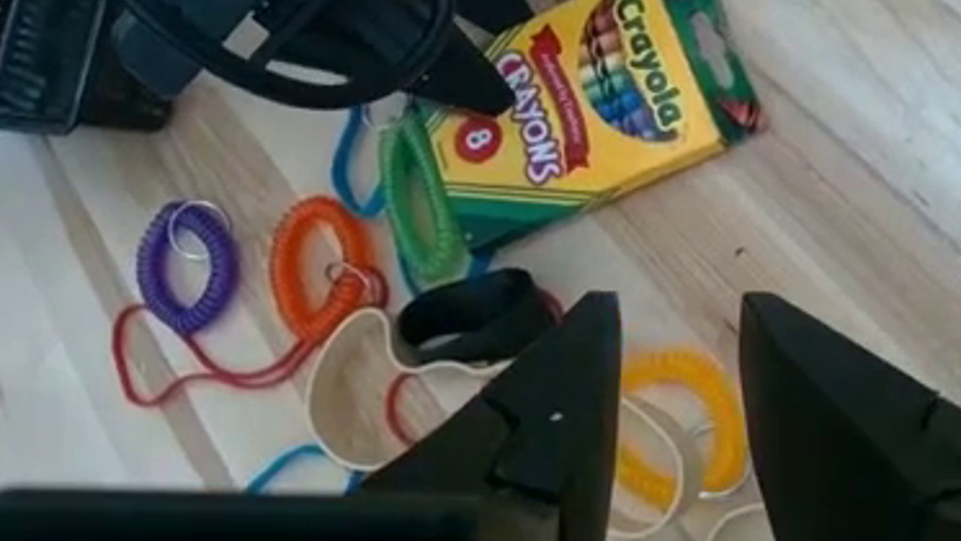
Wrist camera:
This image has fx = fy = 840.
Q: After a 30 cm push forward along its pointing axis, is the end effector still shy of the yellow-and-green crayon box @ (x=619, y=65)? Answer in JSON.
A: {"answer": false}
